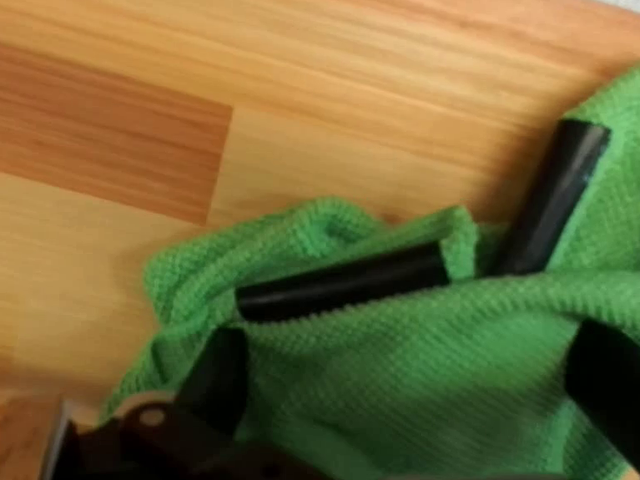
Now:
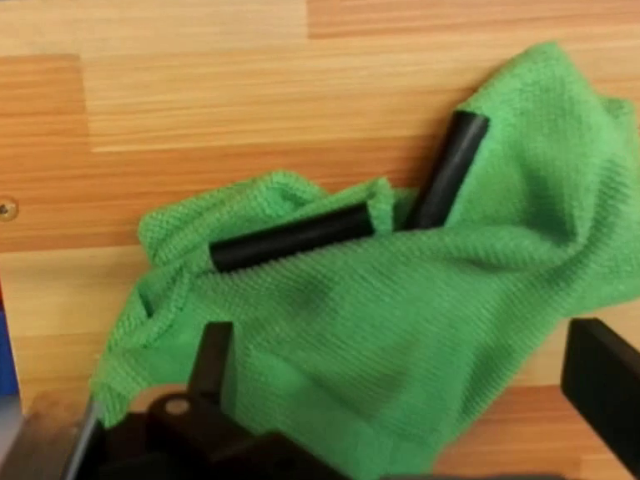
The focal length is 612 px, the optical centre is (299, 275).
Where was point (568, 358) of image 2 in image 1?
on the gripper
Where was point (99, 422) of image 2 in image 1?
on the gripper
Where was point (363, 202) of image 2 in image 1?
moved
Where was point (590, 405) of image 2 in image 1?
on the gripper
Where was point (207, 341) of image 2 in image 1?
on the gripper
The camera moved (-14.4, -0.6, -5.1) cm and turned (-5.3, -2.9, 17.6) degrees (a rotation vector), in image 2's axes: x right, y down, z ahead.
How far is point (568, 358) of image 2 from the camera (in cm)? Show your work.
Match in image 1: it moves with the camera, so can't triangulate
Depth by eye ≈ 16.1 cm
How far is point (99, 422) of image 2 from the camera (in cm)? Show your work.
Match in image 1: it moves with the camera, so can't triangulate
Depth by eye ≈ 10.9 cm
